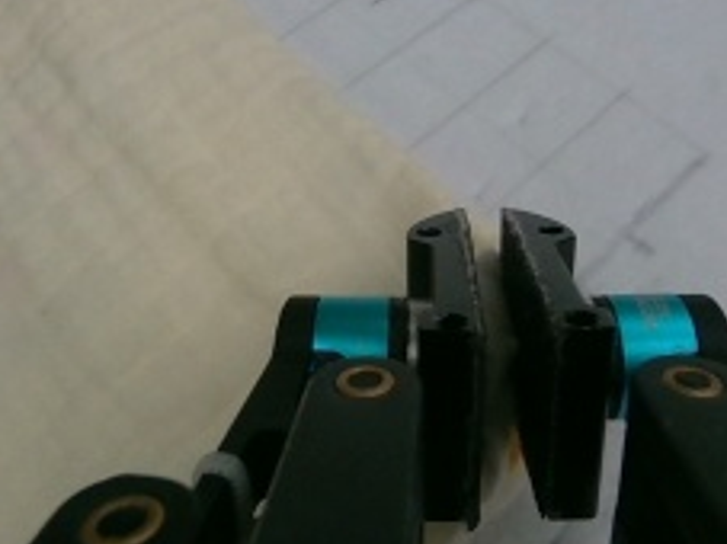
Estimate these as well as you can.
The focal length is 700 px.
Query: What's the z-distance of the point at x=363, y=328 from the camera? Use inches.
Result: 3.2 in
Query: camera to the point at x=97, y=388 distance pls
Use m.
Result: 0.113 m
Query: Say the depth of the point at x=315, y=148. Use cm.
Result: 11.8 cm
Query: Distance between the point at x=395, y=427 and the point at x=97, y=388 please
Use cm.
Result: 6.8 cm
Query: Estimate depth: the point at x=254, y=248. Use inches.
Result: 4.7 in
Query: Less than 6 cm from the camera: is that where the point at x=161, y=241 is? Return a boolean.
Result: False
